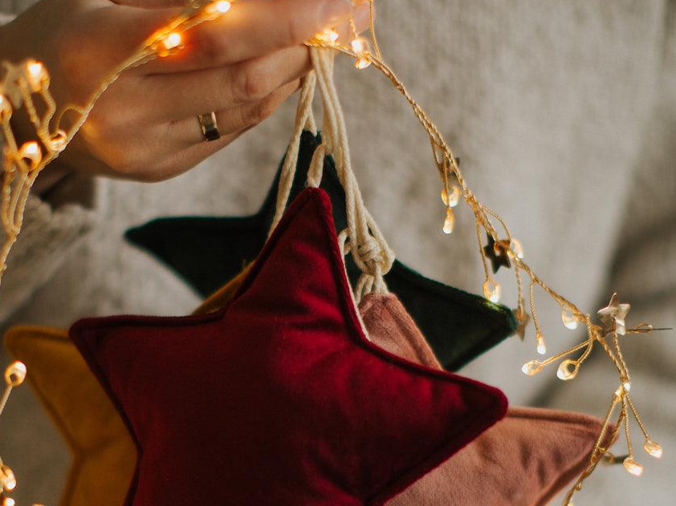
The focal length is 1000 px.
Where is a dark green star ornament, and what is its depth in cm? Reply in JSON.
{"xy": [246, 239], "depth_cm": 40.4}
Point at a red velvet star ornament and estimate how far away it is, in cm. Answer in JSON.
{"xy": [273, 438], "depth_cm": 32.7}
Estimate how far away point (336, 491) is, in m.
0.330
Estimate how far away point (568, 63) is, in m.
0.585
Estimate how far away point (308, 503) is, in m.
0.329
